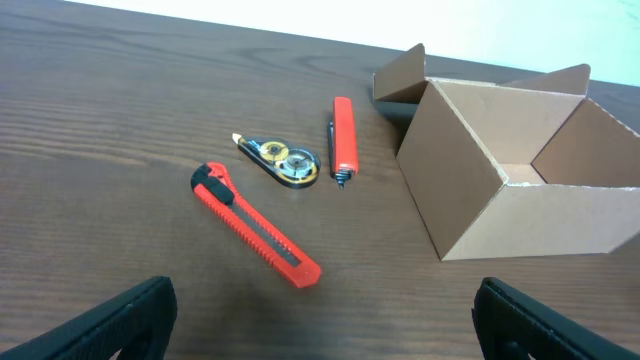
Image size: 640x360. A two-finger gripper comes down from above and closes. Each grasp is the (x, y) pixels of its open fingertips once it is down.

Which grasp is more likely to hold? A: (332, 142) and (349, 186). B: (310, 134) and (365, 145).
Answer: B

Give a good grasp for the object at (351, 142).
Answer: [[319, 145], [358, 149]]

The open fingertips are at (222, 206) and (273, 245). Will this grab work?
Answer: No

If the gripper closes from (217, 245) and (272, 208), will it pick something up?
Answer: Yes

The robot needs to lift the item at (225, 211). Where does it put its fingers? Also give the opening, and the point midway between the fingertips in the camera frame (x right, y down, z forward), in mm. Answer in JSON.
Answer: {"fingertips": [[221, 240], [270, 212]], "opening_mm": 48, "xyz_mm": [-63, 37, 268]}

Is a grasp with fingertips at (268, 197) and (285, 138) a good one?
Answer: Yes

